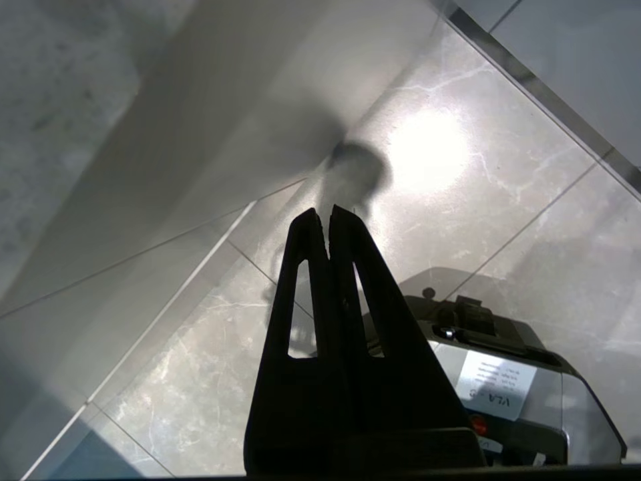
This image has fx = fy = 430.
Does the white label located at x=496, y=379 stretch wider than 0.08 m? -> yes
